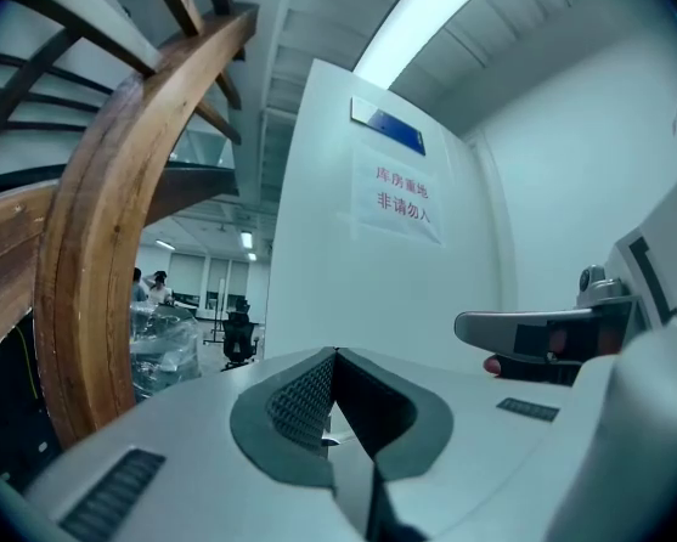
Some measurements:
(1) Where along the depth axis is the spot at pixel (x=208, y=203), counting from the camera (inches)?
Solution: 86.0
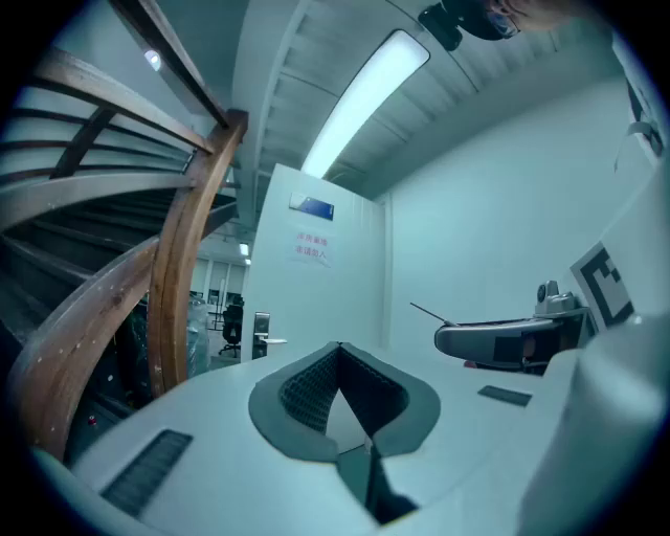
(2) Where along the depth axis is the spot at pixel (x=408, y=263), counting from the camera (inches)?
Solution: 37.9
